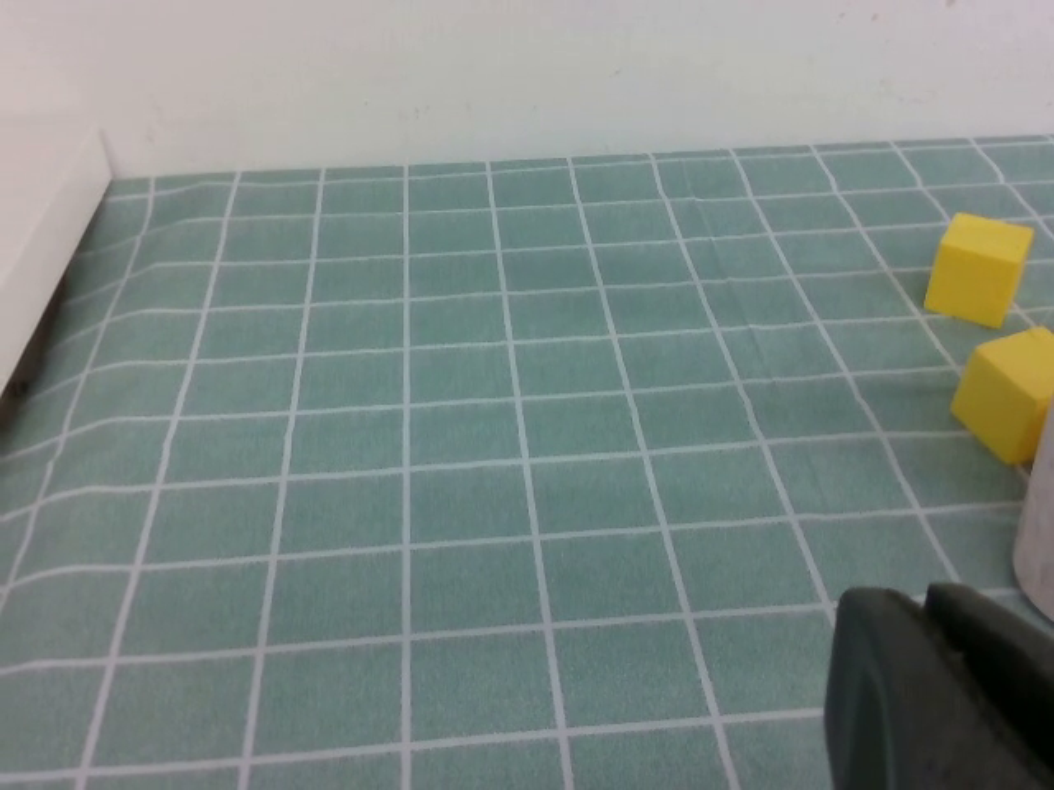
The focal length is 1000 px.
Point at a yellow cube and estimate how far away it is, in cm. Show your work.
Location: (982, 254)
Endpoints: (965, 318), (992, 221)
Apparent span = √((992 - 965)² + (318 - 221)²) = 101 px
Physical span ≈ 5.0 cm
Distance = focal length × physical span / apparent span = 1000 × 5.0 / 101 = 49.5 cm
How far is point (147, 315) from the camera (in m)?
0.53
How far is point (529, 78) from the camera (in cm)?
63.3
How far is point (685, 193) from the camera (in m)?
0.62
